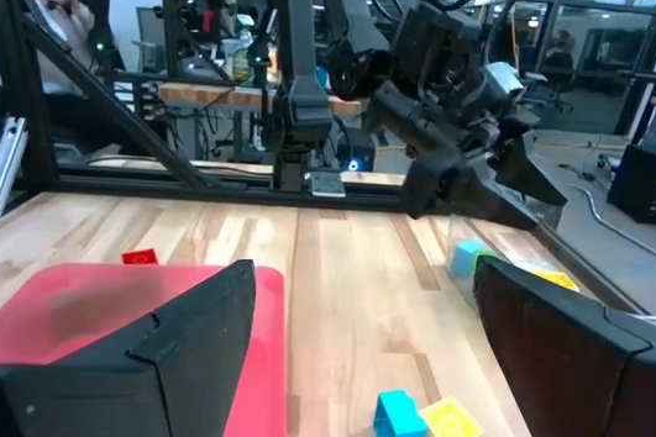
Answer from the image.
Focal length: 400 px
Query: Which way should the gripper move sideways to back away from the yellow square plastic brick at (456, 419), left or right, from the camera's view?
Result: left
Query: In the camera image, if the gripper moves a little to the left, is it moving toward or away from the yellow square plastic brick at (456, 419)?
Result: away from
